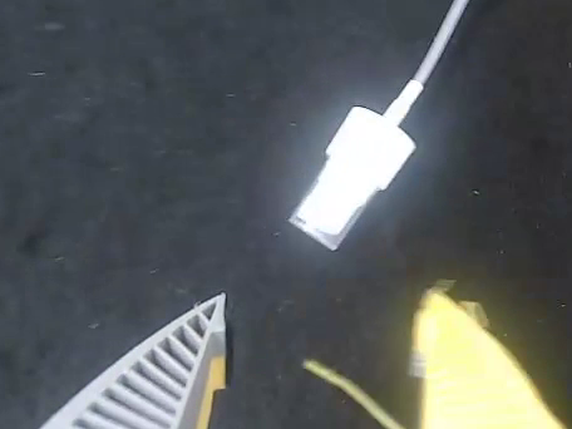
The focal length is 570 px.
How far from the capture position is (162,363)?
10.8 cm

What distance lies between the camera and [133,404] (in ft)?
0.31

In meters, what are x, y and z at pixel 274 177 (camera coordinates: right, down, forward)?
(-0.004, -0.012, 0.186)

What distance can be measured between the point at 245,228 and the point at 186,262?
0.072 feet

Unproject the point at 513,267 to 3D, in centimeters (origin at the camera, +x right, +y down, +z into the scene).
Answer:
(7.3, 1.7, 18.4)

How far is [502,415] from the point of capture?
9.0 centimetres

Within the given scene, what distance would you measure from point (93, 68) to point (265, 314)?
9.8 cm

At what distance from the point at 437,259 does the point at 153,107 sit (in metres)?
0.10

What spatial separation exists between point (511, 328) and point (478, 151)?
0.190 ft

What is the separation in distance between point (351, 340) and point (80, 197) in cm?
9.9

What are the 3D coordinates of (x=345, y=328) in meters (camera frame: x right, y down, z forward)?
(0.019, 0.037, 0.183)

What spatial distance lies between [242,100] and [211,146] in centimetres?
1.8

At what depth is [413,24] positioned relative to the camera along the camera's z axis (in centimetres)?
19.0

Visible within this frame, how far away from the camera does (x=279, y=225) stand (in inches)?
7.29

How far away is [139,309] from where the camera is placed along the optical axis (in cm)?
18.4

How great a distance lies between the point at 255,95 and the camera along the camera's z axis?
0.19 meters

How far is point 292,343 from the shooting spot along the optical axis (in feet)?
0.60

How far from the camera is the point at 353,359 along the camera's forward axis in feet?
0.60
